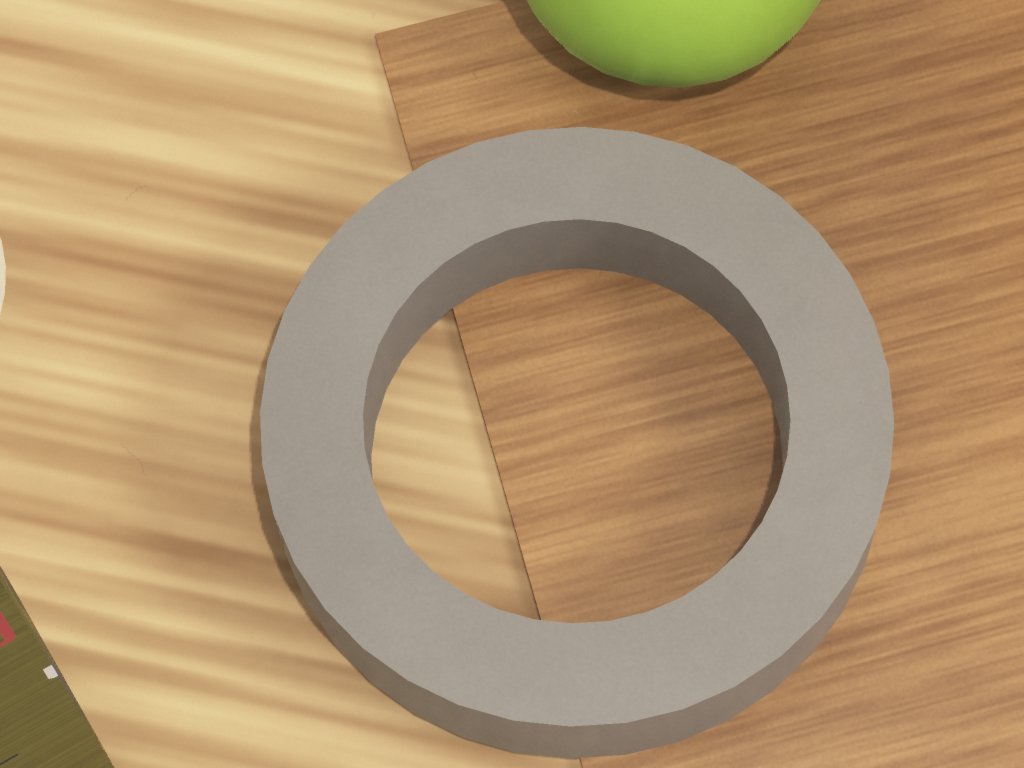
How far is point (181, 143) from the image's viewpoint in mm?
623

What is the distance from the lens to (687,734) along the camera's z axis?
57.6 centimetres

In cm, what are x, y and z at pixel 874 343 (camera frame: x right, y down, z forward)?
(6.5, -0.7, 57.8)

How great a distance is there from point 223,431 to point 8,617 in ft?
0.416

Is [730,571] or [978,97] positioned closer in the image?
[730,571]

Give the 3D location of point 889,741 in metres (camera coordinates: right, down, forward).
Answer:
(0.067, 0.064, 0.577)

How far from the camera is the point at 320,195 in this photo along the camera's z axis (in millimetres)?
618

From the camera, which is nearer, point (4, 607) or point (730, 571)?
point (4, 607)

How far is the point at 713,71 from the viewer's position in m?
0.594

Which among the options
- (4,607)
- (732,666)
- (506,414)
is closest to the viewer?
(4,607)

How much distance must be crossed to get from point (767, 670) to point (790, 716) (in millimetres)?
21

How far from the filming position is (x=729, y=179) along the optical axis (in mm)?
589

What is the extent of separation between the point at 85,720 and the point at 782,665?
12.2 cm

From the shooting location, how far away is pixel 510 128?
620 mm

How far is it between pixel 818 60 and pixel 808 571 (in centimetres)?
11.2

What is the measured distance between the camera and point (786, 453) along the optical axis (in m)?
0.578

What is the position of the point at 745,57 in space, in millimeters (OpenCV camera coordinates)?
(43, -60, 592)

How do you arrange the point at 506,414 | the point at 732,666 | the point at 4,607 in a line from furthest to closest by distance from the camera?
the point at 506,414
the point at 732,666
the point at 4,607

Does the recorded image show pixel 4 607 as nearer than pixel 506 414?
Yes

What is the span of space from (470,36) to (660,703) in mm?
145

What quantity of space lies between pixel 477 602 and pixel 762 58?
11.7 centimetres

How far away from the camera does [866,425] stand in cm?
57.2

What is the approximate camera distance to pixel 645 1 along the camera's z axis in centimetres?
57.7
